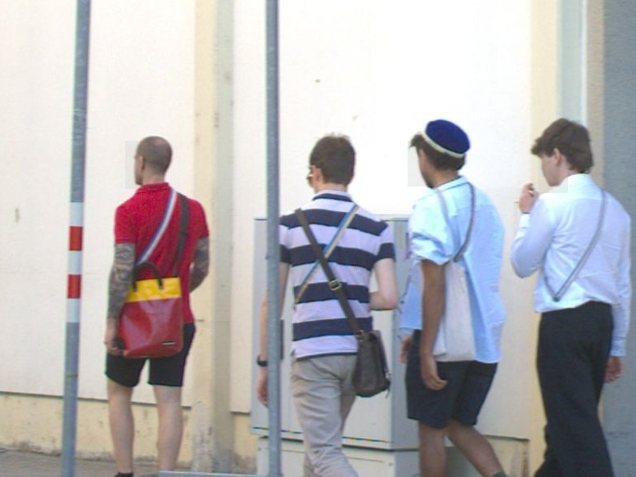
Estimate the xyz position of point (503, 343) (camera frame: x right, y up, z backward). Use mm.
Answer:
(755, -424, -11410)

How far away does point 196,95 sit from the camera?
50.5ft

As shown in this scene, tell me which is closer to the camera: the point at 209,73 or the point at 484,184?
the point at 484,184

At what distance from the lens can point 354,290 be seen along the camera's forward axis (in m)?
11.3

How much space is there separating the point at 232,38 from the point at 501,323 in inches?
156

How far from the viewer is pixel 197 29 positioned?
1540 cm

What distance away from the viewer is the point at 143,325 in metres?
13.6

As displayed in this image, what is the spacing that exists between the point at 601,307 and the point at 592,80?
1338mm

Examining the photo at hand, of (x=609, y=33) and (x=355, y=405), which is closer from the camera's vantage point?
(x=355, y=405)

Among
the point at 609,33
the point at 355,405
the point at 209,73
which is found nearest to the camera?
the point at 355,405

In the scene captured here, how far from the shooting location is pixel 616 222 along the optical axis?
11736 millimetres

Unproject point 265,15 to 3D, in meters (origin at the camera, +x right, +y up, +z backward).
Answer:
(-0.28, 1.18, -14.93)

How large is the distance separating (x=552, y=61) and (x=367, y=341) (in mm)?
2182

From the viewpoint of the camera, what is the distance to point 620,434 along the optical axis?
38.3 ft

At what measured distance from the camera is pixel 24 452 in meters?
16.8

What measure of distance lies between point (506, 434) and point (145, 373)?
106 inches

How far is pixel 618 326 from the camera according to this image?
11723 millimetres

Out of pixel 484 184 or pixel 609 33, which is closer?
pixel 484 184

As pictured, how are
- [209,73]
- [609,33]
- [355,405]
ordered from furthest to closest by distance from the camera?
[209,73], [609,33], [355,405]

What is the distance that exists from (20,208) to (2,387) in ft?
3.63

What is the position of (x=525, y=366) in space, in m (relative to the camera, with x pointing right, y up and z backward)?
(0.85, -0.52, -11.49)

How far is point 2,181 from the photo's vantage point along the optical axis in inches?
677

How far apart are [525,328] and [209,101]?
4255 mm
